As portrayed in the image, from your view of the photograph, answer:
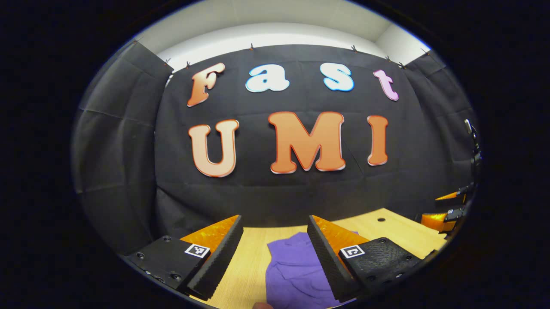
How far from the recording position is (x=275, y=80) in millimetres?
689

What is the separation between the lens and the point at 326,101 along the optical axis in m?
0.676

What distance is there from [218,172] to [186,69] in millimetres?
986

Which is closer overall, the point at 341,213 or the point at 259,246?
the point at 259,246

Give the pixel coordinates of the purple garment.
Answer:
(292, 270)

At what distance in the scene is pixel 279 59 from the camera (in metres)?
0.672

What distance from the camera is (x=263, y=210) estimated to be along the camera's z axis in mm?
774

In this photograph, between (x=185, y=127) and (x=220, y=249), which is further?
(x=185, y=127)

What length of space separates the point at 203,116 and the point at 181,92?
35.3 cm

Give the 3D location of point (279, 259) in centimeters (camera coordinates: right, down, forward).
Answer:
(1.6, 50.5, 43.5)

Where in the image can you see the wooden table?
(386, 227)

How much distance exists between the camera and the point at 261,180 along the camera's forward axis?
2.443ft

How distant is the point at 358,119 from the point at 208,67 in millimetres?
1085

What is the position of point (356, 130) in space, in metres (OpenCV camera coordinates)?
(0.467, -0.173, 0.682)

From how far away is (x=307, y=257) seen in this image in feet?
1.410

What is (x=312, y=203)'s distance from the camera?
76.0cm

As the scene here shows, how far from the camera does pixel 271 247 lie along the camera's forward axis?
0.543 metres

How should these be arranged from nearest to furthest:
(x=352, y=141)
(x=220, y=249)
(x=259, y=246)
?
(x=220, y=249), (x=259, y=246), (x=352, y=141)

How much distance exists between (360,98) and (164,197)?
154.6 centimetres
